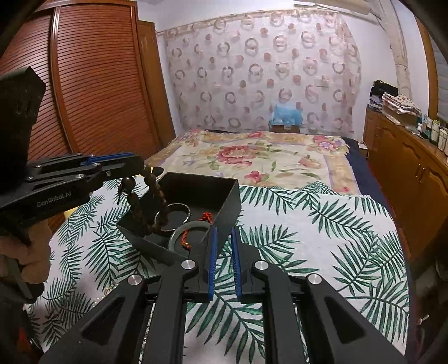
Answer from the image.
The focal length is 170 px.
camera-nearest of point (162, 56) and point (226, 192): point (226, 192)
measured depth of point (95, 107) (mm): 744
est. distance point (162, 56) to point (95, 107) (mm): 1588
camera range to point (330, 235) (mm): 197
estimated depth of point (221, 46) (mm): 1471
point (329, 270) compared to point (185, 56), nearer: point (329, 270)
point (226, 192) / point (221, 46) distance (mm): 2043
